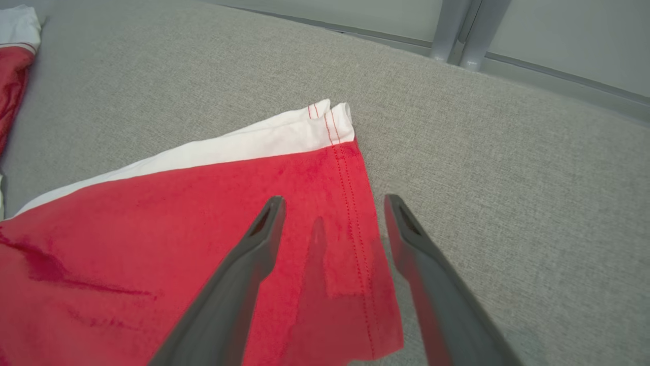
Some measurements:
For this image, determine the depth of point 179,175. [centimetres] Roughly is fine. Digits only.
Answer:
18
For this image, determine the depth of point 302,89. [centimetres] Roughly is fine. Digits only.
Answer:
20
For this image, determine the depth of point 453,19. [centimetres] Roughly is fine. Digits only.
Answer:
42
For this image, determine the depth of point 361,115. [centimetres] Roughly is fine. Digits only.
Answer:
18
For this image, determine the depth of point 128,192. [centimetres] Roughly is fine. Digits only.
Answer:
18
For this image, determine the depth of point 415,22. [centimetres] Roughly is fine. Digits only.
Answer:
46
What's the z-distance of point 326,232 from the camera in centimetres? Roughly is fine. Digits only.
Answer:
16
